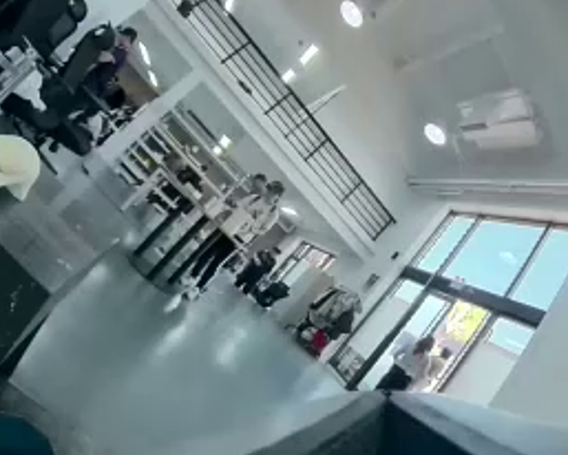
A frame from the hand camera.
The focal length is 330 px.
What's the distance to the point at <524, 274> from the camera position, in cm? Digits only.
455.9
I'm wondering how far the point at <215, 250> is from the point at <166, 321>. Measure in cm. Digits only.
115.6
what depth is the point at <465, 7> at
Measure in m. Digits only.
4.734
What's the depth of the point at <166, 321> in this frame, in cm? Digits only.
269.2
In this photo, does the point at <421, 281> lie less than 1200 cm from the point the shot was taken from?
yes
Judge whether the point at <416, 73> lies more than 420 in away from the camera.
no
